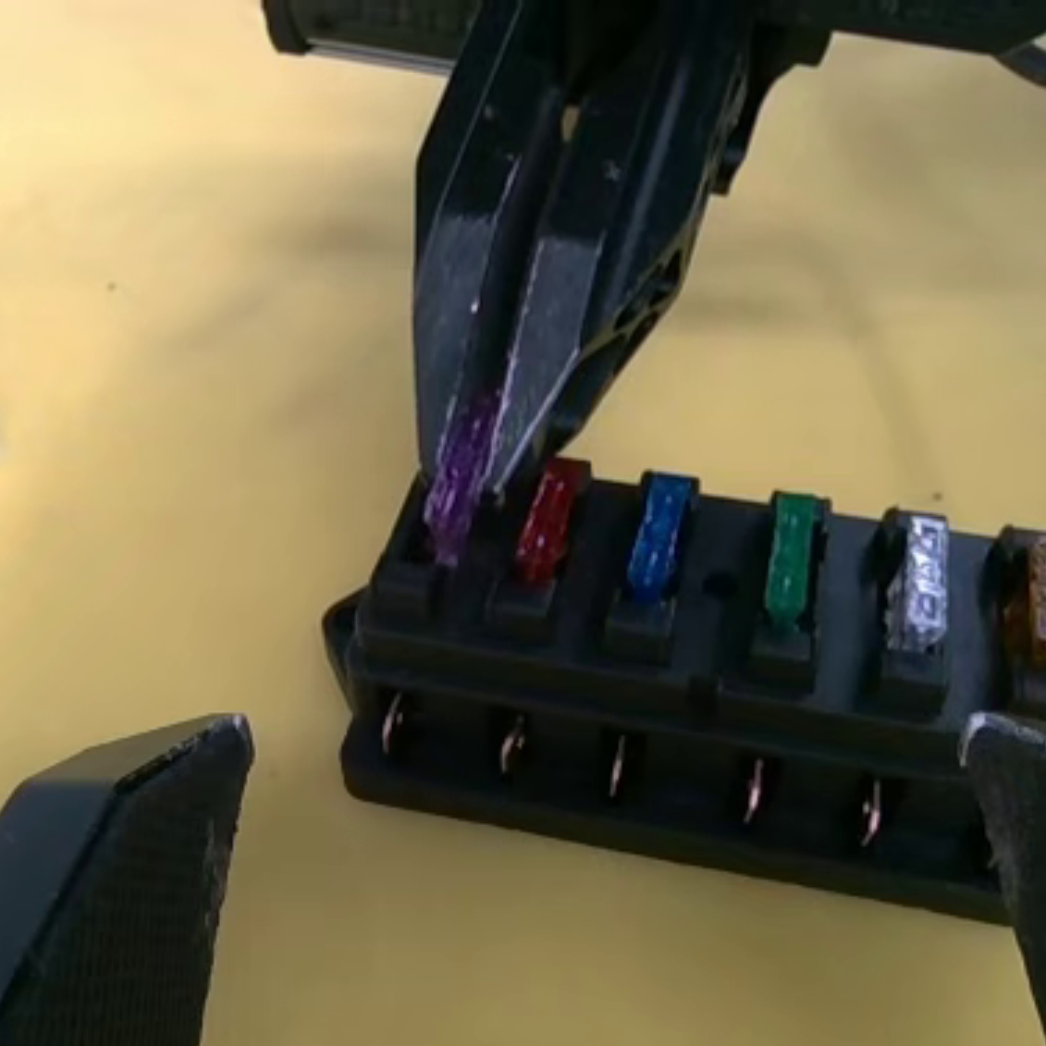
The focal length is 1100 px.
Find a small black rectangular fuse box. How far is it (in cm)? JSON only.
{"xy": [739, 686], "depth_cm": 13.4}
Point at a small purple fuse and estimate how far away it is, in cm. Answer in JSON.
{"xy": [456, 492], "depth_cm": 14.0}
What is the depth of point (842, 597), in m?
0.141
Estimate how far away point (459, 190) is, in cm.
12.5
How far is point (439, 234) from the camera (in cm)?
12.4
